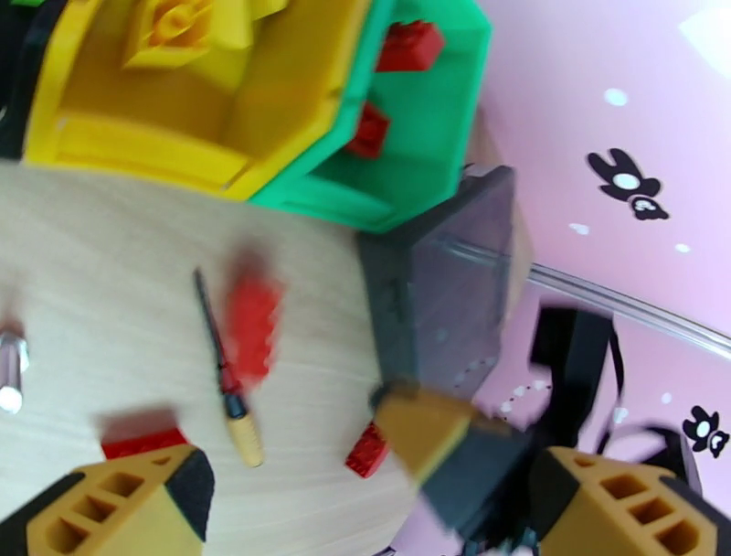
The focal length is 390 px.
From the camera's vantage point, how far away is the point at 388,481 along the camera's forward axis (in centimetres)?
53.0

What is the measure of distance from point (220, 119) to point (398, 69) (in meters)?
0.116

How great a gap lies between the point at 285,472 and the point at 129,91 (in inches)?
13.28

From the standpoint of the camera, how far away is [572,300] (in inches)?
29.39

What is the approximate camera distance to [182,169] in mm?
147

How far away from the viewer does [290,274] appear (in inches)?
10.54

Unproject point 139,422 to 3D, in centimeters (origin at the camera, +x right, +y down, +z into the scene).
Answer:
(-14.7, 8.8, 20.1)

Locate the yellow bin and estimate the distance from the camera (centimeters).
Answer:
(138,146), 12.5 centimeters

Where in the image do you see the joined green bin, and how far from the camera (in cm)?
(429, 155), 25.0 cm

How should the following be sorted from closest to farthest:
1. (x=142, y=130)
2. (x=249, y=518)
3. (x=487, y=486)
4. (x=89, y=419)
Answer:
(x=142, y=130), (x=487, y=486), (x=89, y=419), (x=249, y=518)

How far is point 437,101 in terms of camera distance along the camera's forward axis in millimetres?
246

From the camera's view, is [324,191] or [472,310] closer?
[324,191]

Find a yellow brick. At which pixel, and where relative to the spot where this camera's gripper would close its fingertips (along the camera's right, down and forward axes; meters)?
(179, 27), offset (-0.081, -0.155, 0.025)

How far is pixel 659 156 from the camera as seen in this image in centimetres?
29.3

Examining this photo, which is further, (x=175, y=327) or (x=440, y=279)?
(x=440, y=279)

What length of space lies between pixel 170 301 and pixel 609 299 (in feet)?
2.614

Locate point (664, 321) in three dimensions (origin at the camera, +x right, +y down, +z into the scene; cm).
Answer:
(61.9, 7.4, 61.0)

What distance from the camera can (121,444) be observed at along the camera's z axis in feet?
0.622

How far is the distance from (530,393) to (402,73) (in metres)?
0.698

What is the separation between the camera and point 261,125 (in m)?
0.168
